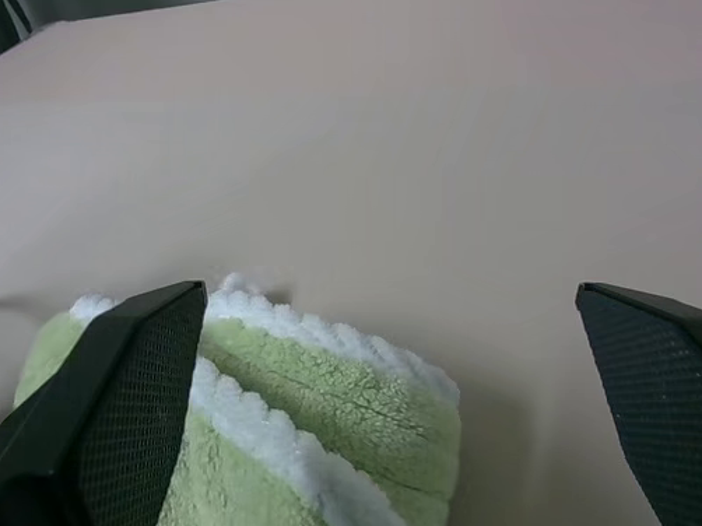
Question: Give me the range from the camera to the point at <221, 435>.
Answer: 14.5 cm.

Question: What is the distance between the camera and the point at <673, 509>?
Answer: It's about 7.8 cm away.

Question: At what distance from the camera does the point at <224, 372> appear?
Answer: 16.9 cm from the camera.

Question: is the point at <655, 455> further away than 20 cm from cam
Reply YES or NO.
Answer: NO

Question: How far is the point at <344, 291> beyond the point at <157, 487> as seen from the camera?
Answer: 13.8 cm behind.

